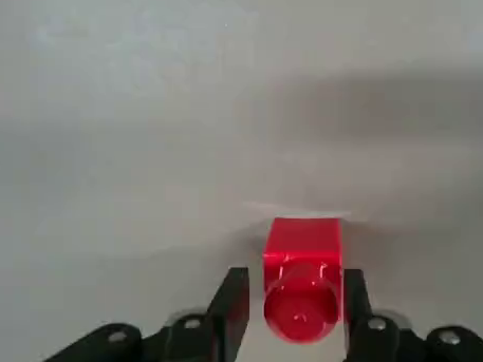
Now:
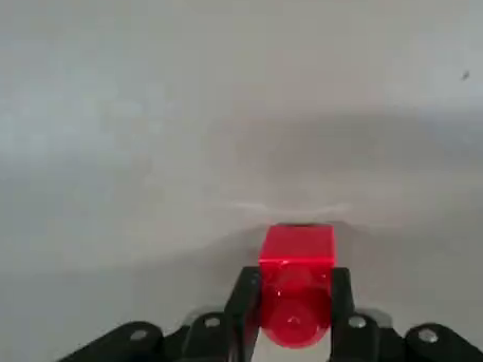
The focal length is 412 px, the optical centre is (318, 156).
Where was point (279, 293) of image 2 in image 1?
moved
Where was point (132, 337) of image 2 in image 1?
on the gripper
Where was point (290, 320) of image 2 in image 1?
moved
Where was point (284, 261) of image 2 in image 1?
moved
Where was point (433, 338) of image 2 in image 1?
on the gripper
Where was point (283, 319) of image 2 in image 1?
moved
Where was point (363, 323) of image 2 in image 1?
on the gripper
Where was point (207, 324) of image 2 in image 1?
on the gripper
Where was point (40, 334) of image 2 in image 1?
out of view
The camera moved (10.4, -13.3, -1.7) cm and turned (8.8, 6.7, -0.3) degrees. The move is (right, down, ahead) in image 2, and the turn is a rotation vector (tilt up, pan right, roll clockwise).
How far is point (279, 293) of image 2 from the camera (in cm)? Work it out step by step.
Same point in image 1: it moved, so can't triangulate
Depth by eye ≈ 14.1 cm
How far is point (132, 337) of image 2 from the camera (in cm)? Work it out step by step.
Same point in image 1: it moves with the camera, so can't triangulate
Depth by eye ≈ 10.1 cm
